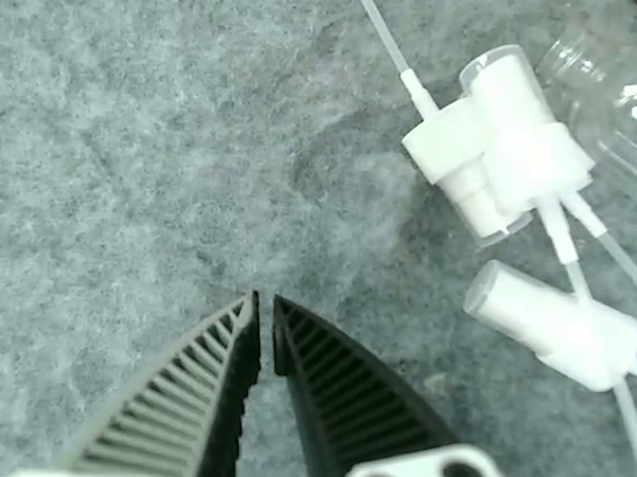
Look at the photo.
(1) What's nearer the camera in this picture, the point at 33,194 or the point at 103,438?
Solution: The point at 103,438
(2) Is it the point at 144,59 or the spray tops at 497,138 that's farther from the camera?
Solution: The point at 144,59
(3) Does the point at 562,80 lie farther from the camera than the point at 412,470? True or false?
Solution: True
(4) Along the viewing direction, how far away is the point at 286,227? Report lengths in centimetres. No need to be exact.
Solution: 15 cm
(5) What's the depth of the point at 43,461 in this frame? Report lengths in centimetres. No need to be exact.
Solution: 13 cm
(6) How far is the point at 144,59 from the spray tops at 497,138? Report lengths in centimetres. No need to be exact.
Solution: 11 cm
